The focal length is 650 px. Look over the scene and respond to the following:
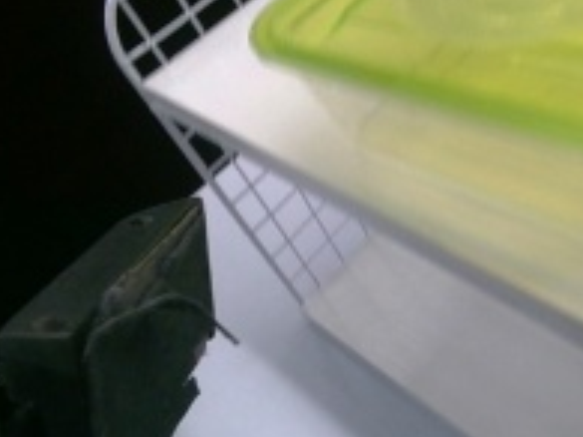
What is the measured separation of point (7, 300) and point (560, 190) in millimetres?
1252

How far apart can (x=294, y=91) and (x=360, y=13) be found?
0.070 metres

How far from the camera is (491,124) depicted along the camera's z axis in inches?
5.11

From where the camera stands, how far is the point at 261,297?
486 millimetres

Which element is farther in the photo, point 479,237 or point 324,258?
point 324,258

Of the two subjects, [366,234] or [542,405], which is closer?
[542,405]

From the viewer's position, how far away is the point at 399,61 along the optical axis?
0.168 metres

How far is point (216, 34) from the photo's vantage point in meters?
0.328

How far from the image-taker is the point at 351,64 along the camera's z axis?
0.541 feet

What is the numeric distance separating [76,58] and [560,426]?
1.102 meters

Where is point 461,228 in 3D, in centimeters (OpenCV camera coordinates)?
(4.7, 0.3, 17.5)

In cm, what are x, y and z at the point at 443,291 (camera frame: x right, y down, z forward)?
(9.5, 4.6, 39.6)

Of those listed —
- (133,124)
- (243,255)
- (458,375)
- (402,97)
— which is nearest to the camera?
(402,97)

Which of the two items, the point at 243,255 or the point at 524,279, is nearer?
the point at 524,279

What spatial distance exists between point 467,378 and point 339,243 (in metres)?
0.159

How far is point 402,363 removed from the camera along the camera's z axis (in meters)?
0.377

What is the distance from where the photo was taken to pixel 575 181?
0.552ft

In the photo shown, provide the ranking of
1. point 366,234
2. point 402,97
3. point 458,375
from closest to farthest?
point 402,97, point 458,375, point 366,234

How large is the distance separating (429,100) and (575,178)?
5.6 centimetres

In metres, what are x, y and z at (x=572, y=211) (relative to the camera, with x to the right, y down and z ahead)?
(0.074, -0.002, 0.162)

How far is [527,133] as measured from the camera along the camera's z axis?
12.3cm

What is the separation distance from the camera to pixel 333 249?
0.482 m

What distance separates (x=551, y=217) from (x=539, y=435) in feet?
0.626
